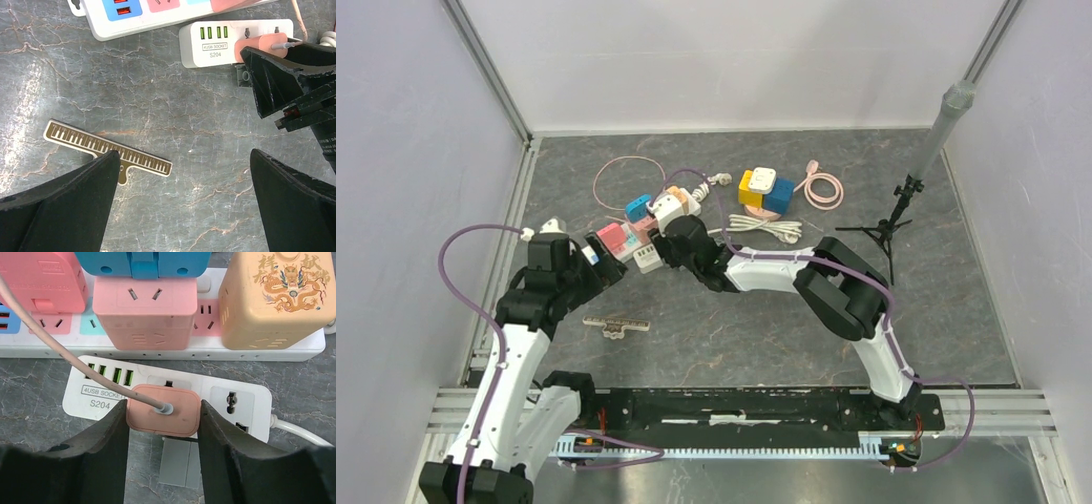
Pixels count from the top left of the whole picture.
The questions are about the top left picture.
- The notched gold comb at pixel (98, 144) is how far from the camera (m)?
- about 0.253 meters
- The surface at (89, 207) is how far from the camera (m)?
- about 0.106 meters
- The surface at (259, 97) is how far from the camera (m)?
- about 0.237 meters
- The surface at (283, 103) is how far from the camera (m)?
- about 0.214 meters
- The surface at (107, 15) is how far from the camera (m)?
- about 0.211 meters
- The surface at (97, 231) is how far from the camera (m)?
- about 0.114 meters
